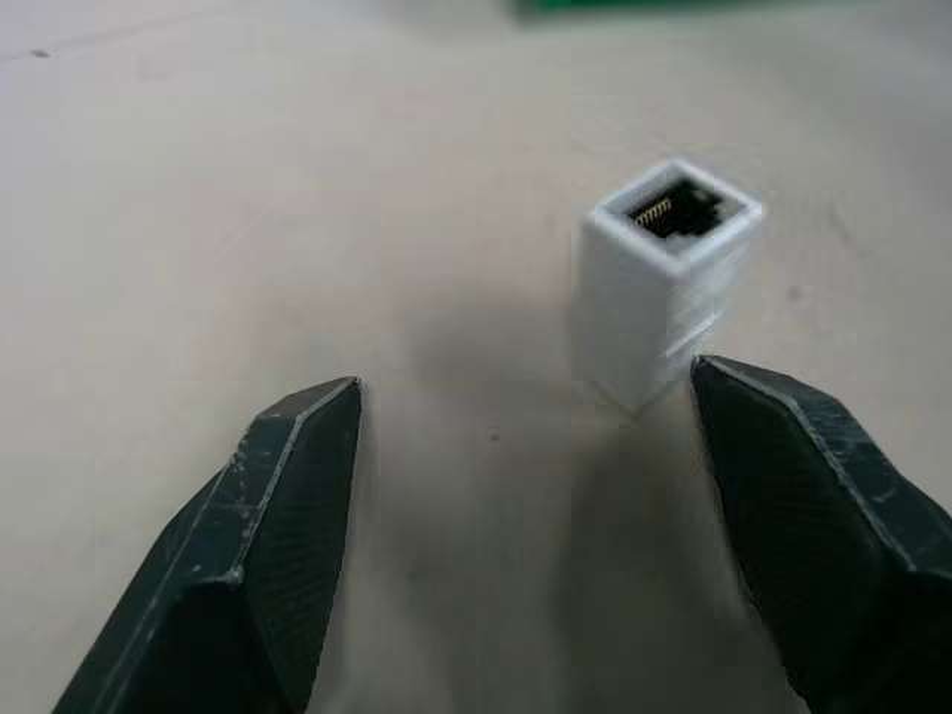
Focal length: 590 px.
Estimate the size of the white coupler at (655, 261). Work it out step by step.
True size ≈ 3.8 cm
Edges: (593, 381), (704, 170)
Size in pixels = sqrt((704 - 593)^2 + (381 - 170)^2) = 238 px
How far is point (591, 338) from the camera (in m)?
0.097
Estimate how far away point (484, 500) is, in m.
0.095
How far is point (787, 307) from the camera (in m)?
0.113
